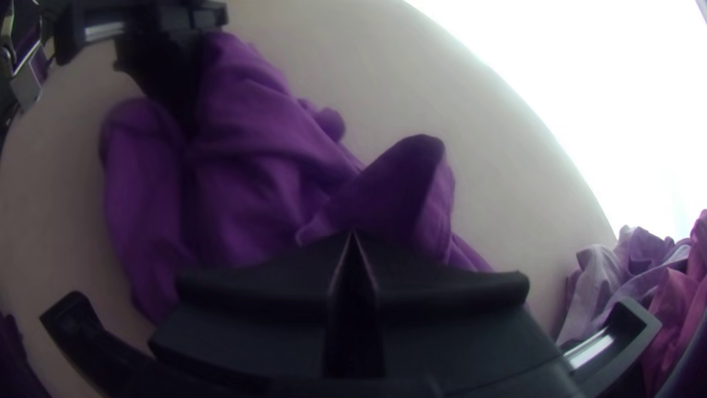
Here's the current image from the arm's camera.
Along the viewing direction, how far away is the point at (500,158)? Round it.

23 cm, roughly.

How far into the scene is the point at (313,80), counting from the camera? Round it.

Its depth is about 22 cm.

How much extra distance from the camera does the point at (498,83) have compared with the point at (324,71)? Round it.

About 9 cm further away.

